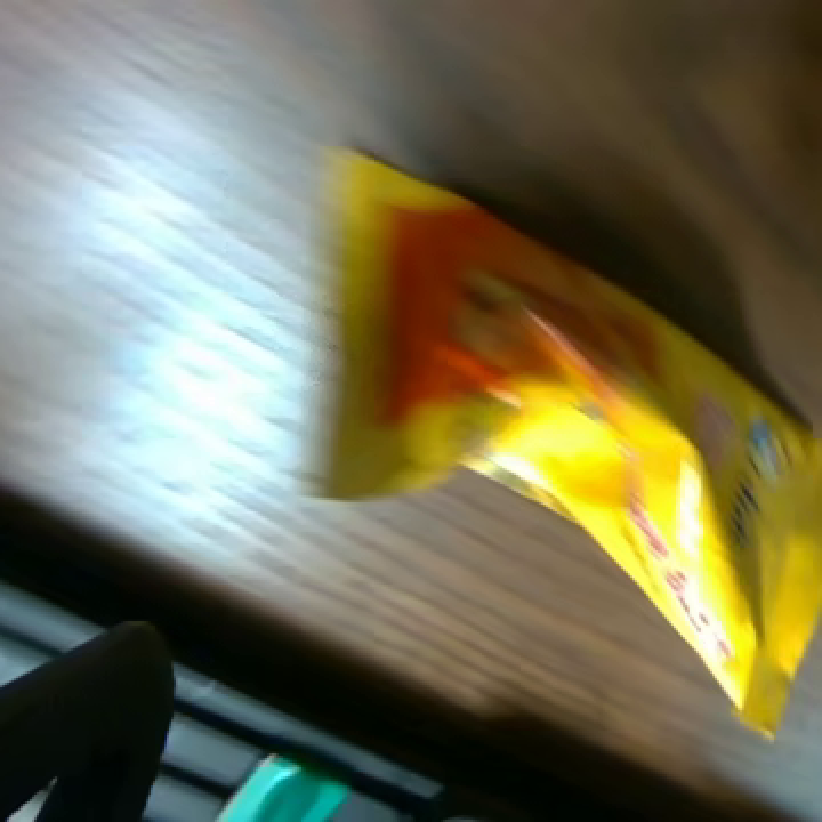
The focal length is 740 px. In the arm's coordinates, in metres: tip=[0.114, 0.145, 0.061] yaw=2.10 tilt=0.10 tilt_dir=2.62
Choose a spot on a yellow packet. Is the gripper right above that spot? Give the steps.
Yellow packet: at (524, 377)
Spot straight below the gripper: (489, 468)
Gap right in the picture ≈ 0.004 m
Gap up in the picture ≈ 0.029 m
Picture right, in the arm's axes = (cos(yaw), sin(yaw)) = (cos(2.10), sin(2.10)) = (-0.505, 0.863)
Picture up, in the arm's axes = (-sin(yaw), cos(yaw)) = (-0.863, -0.505)
Move = gap right × picture right + gap up × picture up = 0.004 × (-0.505, 0.863) + 0.029 × (-0.863, -0.505) = (-0.027, -0.011) m
Goal = tip + move = (0.114, 0.145) + (-0.027, -0.011) = (0.087, 0.134) m
Length of the move = √((-0.027)² + (-0.011)²) = 0.029 m
Lined up (within 0.02 m)? 0.029 ≥ 0.02, so no
